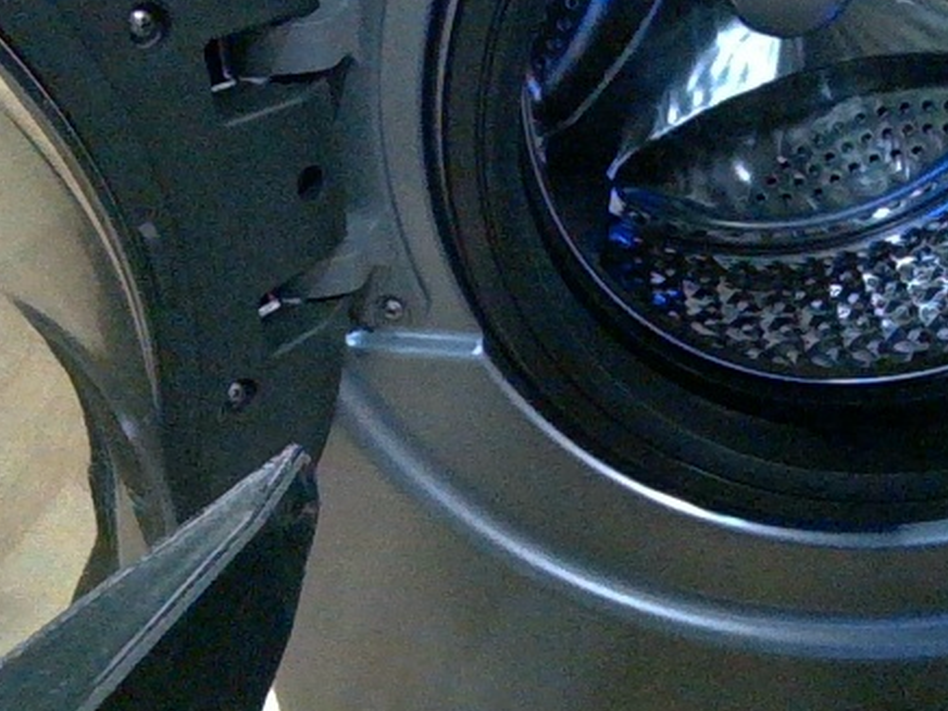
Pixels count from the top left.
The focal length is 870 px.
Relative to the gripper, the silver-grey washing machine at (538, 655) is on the left.
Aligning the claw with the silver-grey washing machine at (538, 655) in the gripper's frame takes 3 centimetres to the left and 32 centimetres down.
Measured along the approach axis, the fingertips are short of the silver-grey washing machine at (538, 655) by 23 centimetres.
